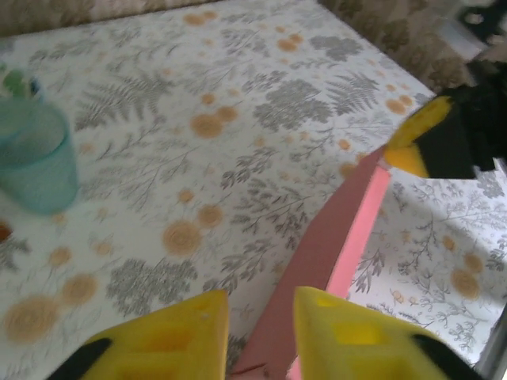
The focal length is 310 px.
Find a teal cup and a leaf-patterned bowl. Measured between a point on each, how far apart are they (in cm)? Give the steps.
Teal cup: at (46, 158), depth ≈ 24.2 cm
Leaf-patterned bowl: at (17, 83), depth ≈ 34.3 cm
Gap in the image plane ≈ 13.9 cm
Depth gap = 34.3 − 24.2 = 10.1 cm
Distance = √(gap in the image plane² + depth gap²) = √(13.9² + 10.1²) = 17.2 cm
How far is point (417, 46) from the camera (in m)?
0.67
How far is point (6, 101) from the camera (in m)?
0.26
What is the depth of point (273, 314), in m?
0.27
